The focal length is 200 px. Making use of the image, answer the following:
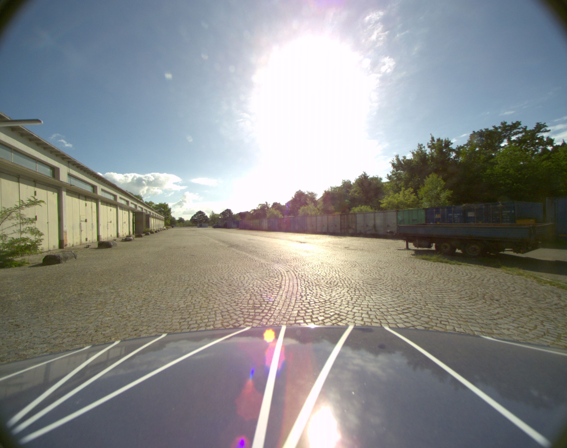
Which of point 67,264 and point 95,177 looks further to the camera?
point 95,177

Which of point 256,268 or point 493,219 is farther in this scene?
point 493,219

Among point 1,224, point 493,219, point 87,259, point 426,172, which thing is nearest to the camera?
point 1,224

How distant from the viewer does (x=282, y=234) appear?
28.2 meters

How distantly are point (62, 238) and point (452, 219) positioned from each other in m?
26.1

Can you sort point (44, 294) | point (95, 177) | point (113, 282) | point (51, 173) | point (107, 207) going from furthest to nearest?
point (107, 207), point (95, 177), point (51, 173), point (113, 282), point (44, 294)

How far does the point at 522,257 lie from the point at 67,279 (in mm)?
16662

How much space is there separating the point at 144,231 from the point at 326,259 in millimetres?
35521

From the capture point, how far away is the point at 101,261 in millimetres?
8799

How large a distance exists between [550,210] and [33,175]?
87.7 feet

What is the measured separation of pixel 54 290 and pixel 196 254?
6.28 metres

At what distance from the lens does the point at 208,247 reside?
14830 mm

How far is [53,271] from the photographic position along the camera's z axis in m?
6.89

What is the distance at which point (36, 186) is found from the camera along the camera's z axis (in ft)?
32.9

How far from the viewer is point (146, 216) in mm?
38407

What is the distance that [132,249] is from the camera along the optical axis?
13244 millimetres

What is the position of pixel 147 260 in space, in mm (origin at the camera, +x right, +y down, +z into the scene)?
(-6191, 1561, 9007)

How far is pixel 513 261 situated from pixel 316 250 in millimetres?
8389

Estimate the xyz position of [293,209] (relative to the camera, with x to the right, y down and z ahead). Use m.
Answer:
(3.05, -5.84, 70.29)

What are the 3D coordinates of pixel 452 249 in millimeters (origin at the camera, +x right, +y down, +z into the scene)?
(7346, 1006, 8693)

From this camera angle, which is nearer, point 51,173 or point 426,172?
point 51,173

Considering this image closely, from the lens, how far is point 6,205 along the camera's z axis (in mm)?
8214

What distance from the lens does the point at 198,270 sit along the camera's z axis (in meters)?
7.30
